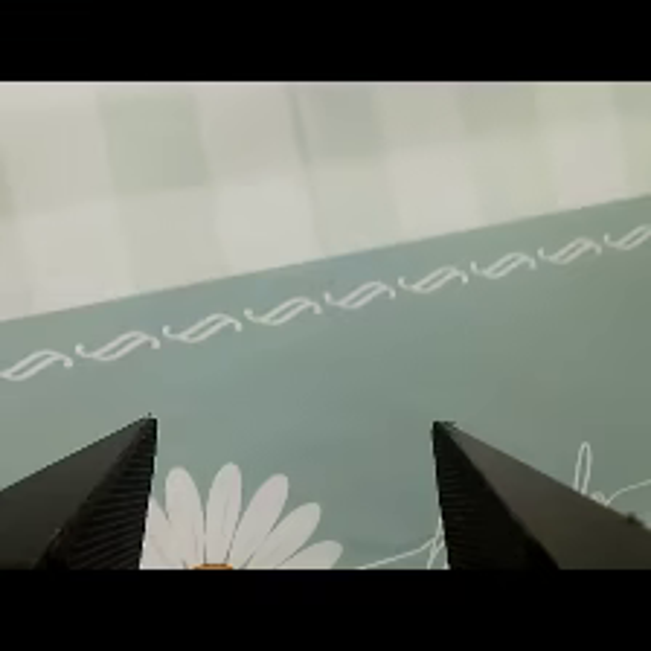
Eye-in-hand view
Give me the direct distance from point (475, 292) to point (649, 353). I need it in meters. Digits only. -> 0.10
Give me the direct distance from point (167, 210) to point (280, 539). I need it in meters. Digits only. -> 0.14
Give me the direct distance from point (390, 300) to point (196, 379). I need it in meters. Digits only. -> 0.09
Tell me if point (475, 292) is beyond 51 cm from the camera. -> No.
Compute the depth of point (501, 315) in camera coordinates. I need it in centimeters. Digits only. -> 32
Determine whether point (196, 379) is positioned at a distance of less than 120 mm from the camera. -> No.
